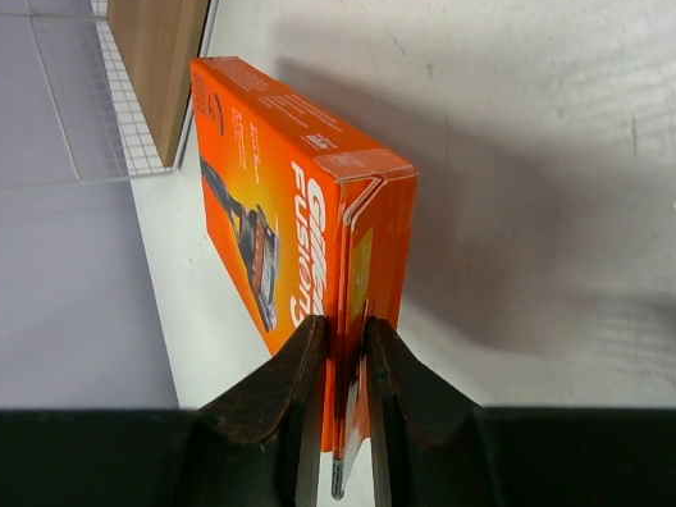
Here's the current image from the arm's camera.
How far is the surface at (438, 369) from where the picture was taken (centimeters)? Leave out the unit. 21.5
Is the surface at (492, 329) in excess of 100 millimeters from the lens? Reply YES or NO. YES
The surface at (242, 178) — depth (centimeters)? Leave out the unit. 19.6
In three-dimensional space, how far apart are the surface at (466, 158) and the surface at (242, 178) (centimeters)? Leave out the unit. 8.4
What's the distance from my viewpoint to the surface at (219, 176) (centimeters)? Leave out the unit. 23.2
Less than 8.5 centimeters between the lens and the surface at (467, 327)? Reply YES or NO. NO
